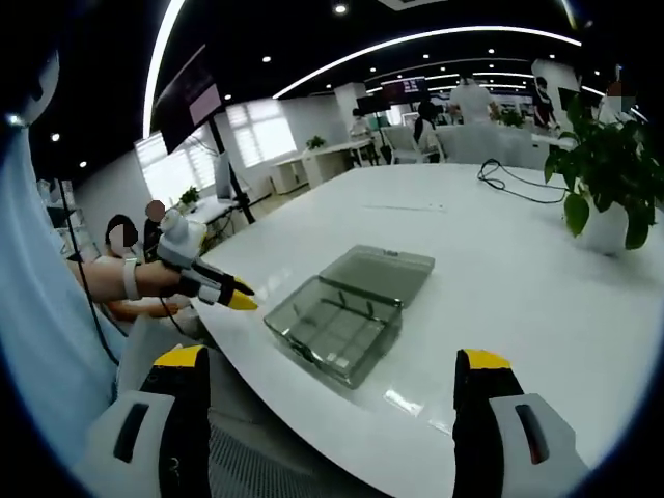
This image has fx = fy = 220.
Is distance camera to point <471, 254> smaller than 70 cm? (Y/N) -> Y
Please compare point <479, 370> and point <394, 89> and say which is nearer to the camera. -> point <479, 370>
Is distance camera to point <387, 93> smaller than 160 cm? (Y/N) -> N
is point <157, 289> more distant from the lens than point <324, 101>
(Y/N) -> N
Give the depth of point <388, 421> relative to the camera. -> 17.3 cm
